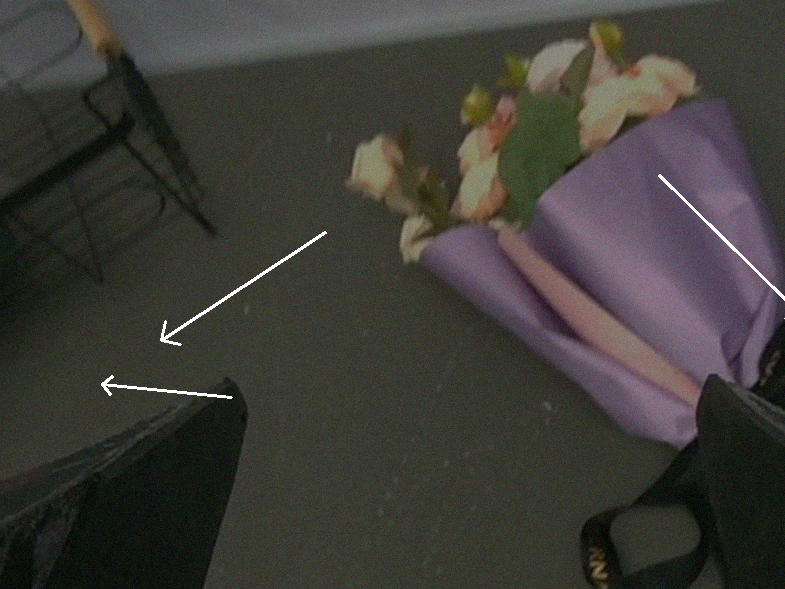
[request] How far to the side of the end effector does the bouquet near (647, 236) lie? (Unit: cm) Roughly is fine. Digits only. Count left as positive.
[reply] -10
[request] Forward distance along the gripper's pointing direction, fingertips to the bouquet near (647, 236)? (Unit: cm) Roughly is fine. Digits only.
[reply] 26
